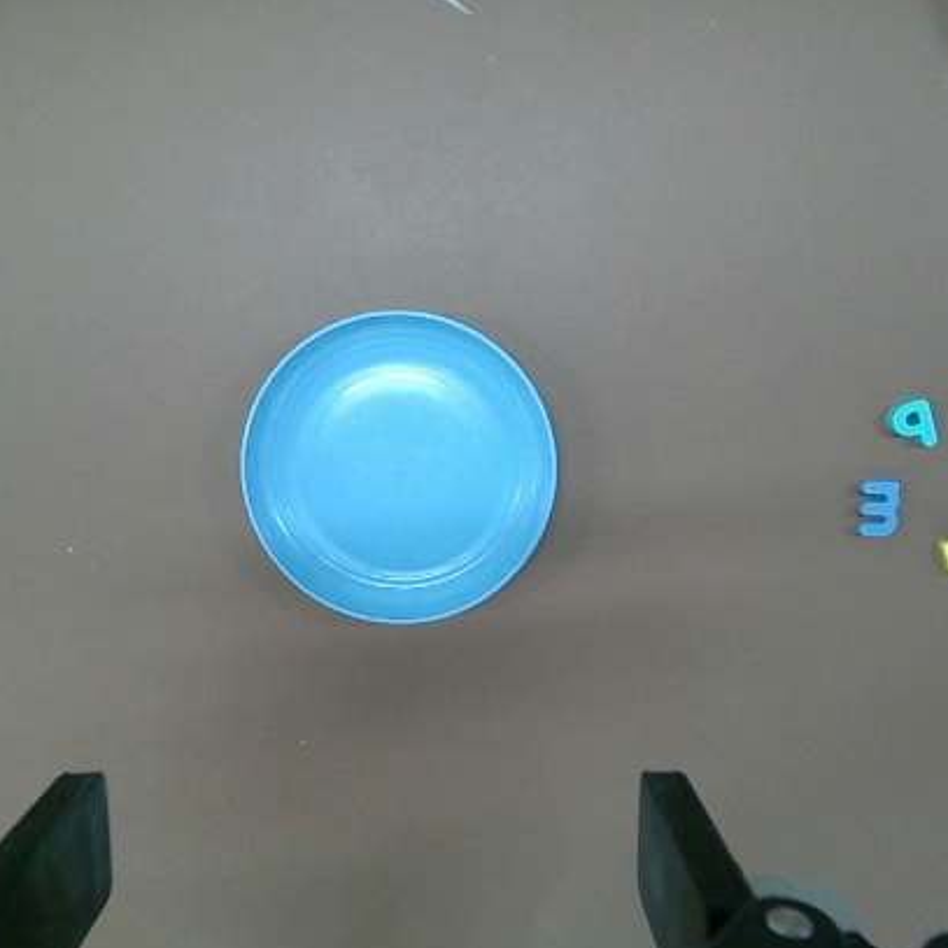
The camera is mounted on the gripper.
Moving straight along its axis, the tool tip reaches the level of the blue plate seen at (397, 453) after 41 cm.
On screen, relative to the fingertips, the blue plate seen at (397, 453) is higher.
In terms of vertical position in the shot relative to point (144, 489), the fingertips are further down.
